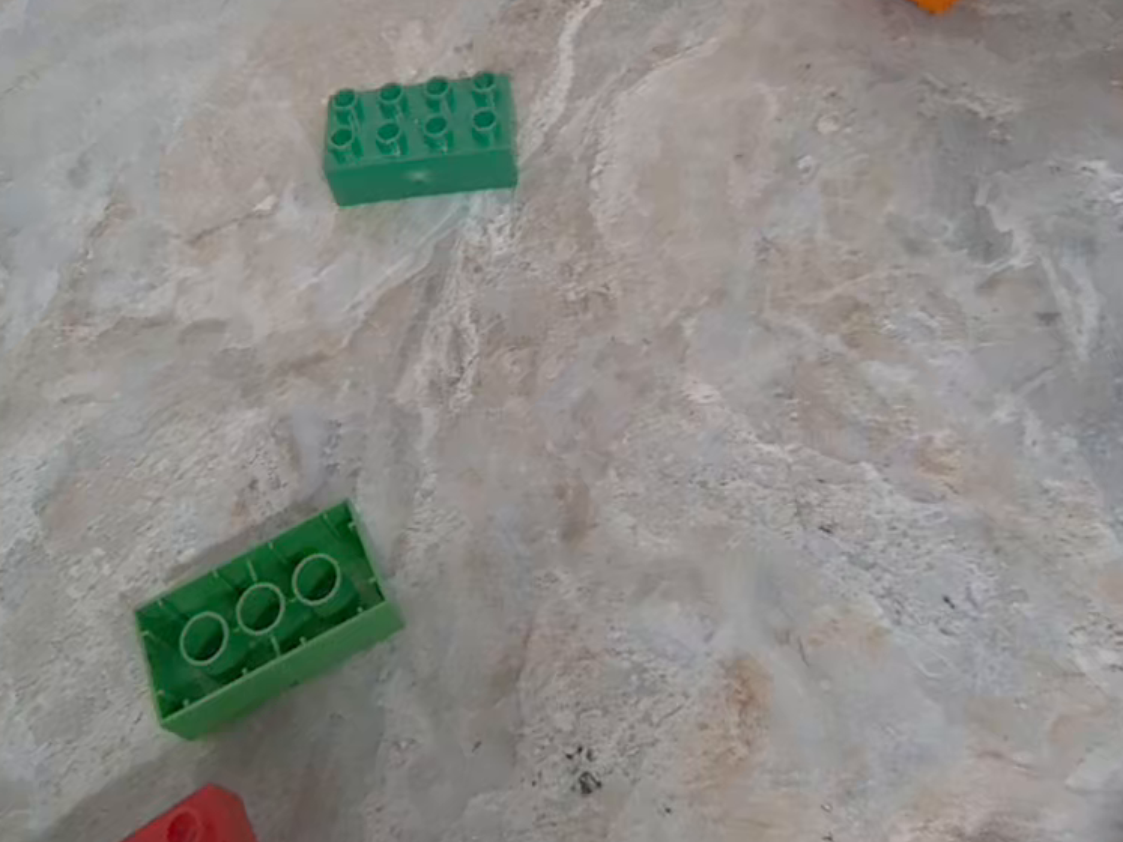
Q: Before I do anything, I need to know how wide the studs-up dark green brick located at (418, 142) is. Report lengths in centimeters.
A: about 3.6 centimeters
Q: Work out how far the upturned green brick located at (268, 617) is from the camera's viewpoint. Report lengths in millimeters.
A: about 266 millimeters
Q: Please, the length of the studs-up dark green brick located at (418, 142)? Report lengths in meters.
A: about 0.063 meters
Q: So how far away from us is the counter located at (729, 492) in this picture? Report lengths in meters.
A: about 0.273 meters
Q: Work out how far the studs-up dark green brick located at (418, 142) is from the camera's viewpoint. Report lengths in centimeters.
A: about 32.8 centimeters
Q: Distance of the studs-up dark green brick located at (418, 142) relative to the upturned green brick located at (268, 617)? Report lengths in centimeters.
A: about 14.6 centimeters
